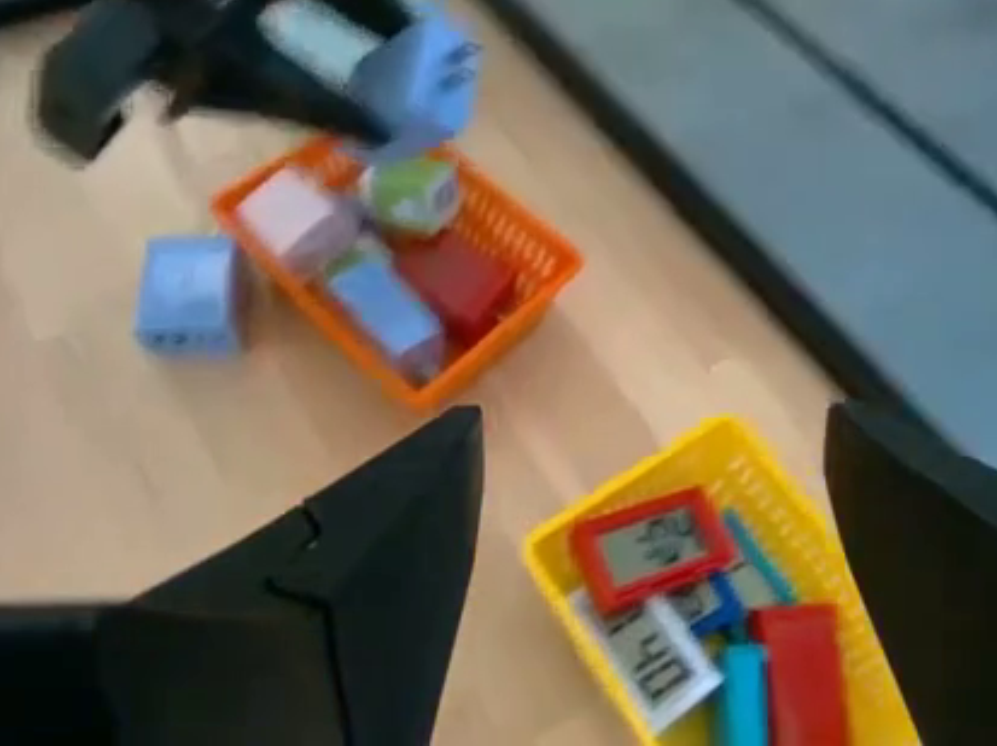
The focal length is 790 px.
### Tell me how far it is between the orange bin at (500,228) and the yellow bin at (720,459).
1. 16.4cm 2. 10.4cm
1. 16.4cm

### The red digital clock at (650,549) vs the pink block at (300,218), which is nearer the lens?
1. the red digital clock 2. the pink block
1. the red digital clock

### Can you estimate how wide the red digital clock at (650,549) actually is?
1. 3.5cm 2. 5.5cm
1. 3.5cm

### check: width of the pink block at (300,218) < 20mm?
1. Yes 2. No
2. No

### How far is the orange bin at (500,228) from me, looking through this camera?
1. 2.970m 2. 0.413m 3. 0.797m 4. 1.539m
2. 0.413m

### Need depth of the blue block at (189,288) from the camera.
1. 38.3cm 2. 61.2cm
1. 38.3cm

